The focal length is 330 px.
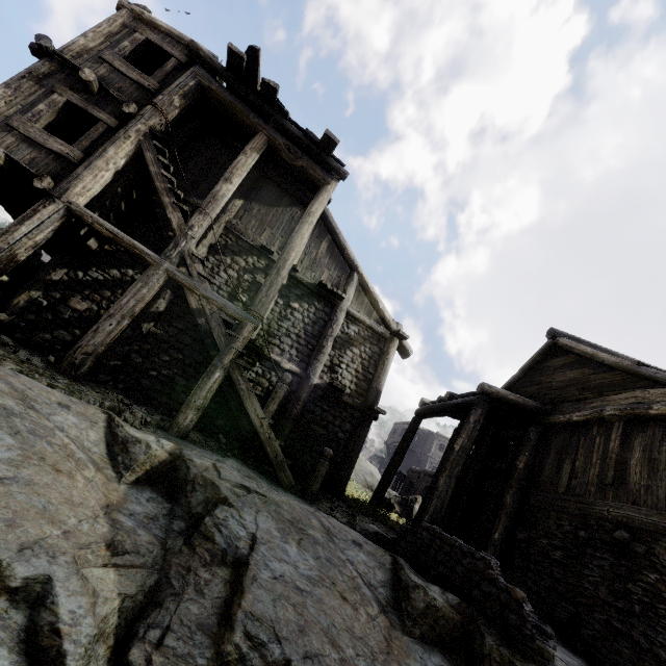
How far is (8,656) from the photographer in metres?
2.83

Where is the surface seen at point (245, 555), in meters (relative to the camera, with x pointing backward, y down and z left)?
(-4.79, 3.20, 1.26)

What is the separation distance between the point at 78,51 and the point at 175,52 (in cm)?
221

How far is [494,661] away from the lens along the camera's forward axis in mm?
4402

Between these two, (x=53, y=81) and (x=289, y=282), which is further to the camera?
(x=289, y=282)

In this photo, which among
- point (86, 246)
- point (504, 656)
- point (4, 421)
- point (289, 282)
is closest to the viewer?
point (4, 421)

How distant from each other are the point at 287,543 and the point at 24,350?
6.98 m

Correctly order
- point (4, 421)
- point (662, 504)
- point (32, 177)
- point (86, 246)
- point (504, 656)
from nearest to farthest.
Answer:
1. point (4, 421)
2. point (504, 656)
3. point (662, 504)
4. point (32, 177)
5. point (86, 246)

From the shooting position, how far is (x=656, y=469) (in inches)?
272

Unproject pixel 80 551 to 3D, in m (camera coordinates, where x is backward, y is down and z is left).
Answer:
(-3.67, 2.40, 2.78)

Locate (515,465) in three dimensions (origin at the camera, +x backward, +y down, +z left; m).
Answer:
(-10.20, 4.07, -5.60)

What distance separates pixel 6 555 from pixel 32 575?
30cm

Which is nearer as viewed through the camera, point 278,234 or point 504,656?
point 504,656

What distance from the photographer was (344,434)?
11.0m

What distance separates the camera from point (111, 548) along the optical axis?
402 centimetres

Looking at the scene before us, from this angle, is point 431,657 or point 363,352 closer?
point 431,657

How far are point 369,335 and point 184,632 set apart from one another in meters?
9.55

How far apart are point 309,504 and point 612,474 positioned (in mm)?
6972

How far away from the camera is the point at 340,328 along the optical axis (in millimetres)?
11766

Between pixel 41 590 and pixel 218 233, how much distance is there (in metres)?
9.27

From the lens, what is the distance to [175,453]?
6.00m

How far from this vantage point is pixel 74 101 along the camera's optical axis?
762 centimetres

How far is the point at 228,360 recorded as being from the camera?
780cm
